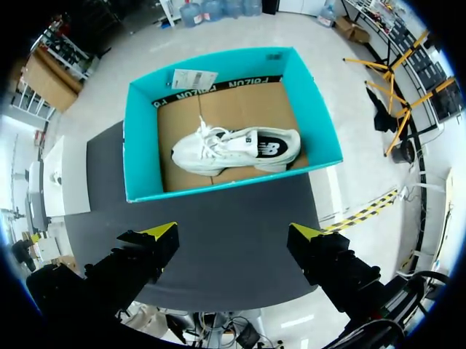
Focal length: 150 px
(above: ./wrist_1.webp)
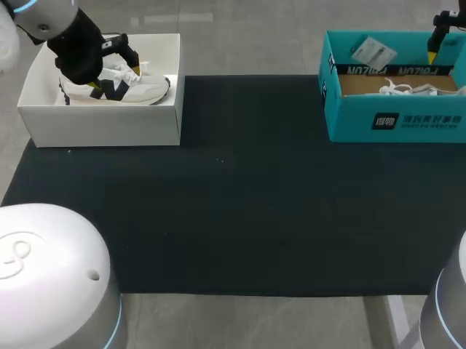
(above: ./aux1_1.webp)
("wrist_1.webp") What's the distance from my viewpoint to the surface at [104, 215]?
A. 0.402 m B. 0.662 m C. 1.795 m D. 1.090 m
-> A. 0.402 m
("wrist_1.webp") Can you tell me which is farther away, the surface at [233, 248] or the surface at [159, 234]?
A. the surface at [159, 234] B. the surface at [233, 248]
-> B. the surface at [233, 248]
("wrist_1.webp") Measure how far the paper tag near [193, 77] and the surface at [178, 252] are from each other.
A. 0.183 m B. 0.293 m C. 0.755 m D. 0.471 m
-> D. 0.471 m
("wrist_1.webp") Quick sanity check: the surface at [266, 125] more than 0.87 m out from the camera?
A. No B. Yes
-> A. No
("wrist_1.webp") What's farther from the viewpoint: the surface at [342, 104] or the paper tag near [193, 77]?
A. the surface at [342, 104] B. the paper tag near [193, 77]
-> A. the surface at [342, 104]
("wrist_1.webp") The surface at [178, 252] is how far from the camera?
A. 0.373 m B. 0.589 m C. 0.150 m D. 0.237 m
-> A. 0.373 m
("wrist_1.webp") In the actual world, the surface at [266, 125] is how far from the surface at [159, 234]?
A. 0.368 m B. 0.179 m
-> A. 0.368 m
